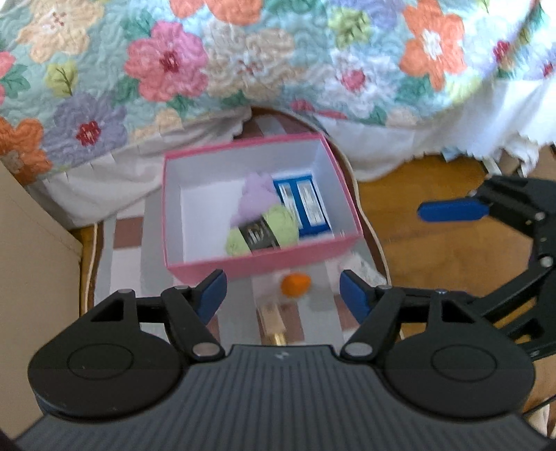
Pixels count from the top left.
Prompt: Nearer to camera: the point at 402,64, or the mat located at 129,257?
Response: The point at 402,64 is in front.

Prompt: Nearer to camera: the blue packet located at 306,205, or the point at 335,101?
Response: The point at 335,101 is in front.

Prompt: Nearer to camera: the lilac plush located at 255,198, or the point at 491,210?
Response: The point at 491,210 is in front.

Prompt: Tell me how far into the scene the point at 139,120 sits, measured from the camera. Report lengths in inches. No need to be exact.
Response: It's 15 inches away.

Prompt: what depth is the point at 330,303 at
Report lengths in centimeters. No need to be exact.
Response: 41 centimeters from the camera.

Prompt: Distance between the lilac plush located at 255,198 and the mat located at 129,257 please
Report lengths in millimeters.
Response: approx 260 millimeters

